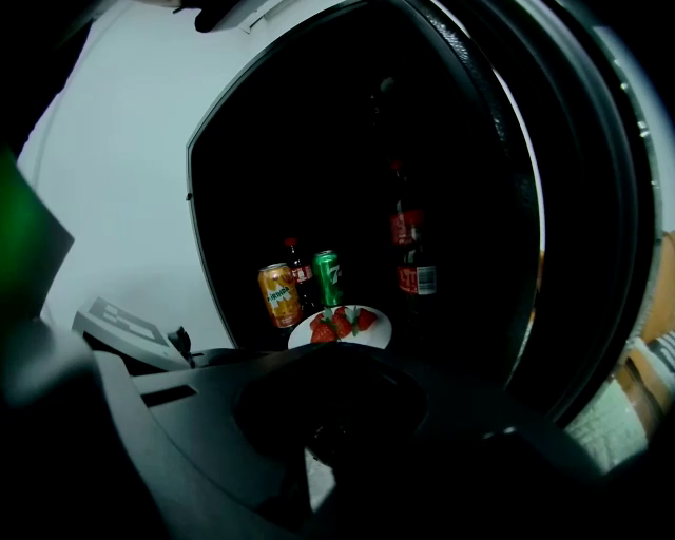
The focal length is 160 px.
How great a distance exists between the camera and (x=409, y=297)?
175 millimetres

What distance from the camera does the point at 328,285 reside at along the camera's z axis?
0.995 feet

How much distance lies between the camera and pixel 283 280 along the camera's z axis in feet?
0.84

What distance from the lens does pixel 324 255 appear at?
300mm

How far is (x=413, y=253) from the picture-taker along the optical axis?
167mm

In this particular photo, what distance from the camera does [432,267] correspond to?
15.2 cm

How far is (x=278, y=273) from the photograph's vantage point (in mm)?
253
